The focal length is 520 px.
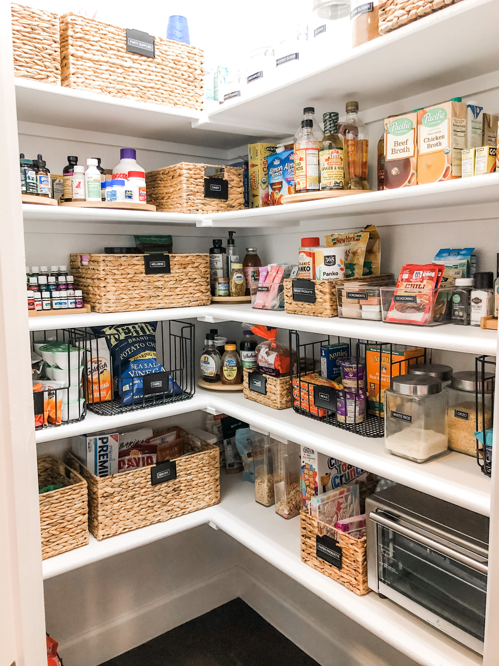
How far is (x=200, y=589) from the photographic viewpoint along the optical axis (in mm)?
2436

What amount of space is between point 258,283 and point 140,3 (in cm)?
125

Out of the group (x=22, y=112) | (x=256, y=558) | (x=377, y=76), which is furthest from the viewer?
(x=256, y=558)

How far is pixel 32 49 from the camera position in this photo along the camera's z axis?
4.92 ft

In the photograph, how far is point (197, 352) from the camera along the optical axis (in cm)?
241

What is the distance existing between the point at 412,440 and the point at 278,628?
4.84 ft

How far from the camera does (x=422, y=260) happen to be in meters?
1.61

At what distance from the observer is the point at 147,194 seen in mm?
2086

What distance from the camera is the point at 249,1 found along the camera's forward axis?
2203 millimetres

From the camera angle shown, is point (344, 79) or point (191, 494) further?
point (191, 494)

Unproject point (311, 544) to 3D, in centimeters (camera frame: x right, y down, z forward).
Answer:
(19, 64, 157)

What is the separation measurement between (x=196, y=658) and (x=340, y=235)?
1790mm

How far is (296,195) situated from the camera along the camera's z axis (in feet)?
4.98

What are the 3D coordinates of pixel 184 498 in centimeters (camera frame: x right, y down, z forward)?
(-24, 62, 195)

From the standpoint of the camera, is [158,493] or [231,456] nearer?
[158,493]

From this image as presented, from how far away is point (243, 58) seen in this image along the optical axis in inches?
85.3

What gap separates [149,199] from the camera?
2072 millimetres

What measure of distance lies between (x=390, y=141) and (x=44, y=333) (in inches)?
55.0

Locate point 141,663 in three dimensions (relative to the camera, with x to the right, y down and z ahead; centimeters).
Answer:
(-45, 136, 214)

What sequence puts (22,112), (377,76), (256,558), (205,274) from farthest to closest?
1. (256,558)
2. (205,274)
3. (22,112)
4. (377,76)

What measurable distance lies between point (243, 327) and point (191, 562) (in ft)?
3.68

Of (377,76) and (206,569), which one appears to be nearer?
(377,76)

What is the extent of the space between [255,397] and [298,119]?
3.33 feet
